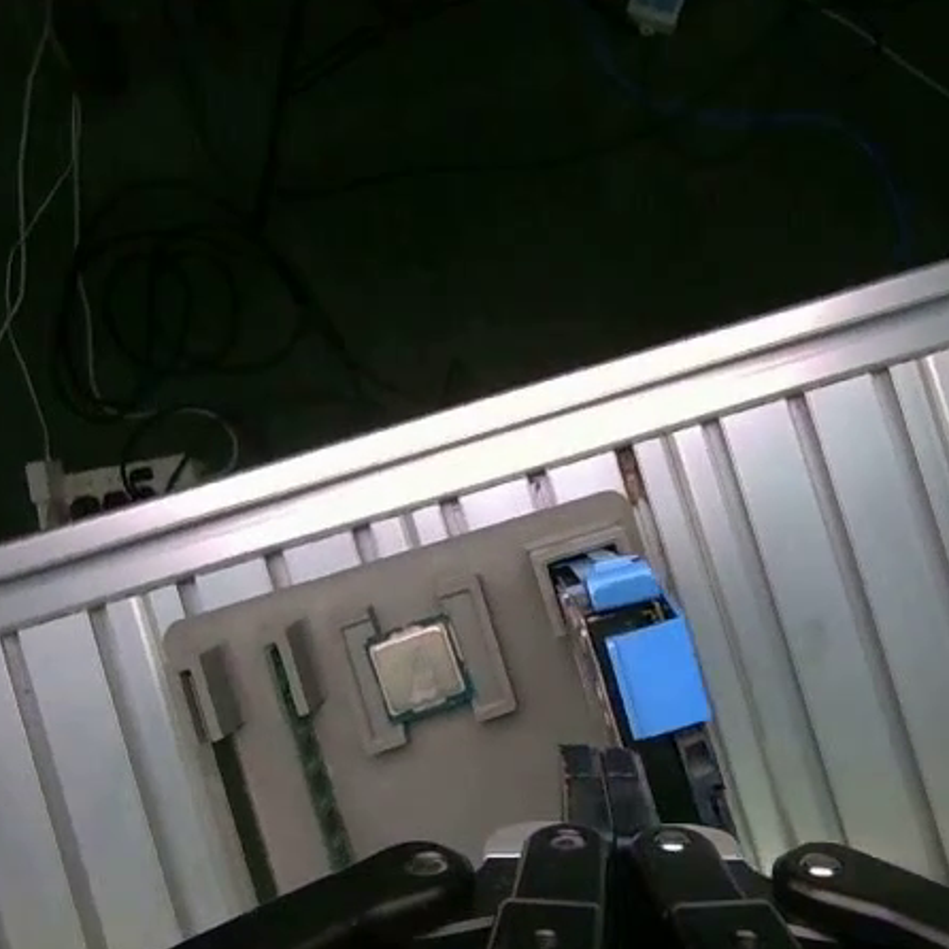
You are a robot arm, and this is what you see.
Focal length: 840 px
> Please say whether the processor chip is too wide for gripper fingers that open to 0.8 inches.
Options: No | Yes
Yes
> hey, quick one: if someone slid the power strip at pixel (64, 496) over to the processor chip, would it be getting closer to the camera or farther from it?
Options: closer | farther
closer
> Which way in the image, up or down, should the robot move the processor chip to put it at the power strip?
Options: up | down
up
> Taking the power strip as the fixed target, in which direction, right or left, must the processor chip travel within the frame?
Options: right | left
left
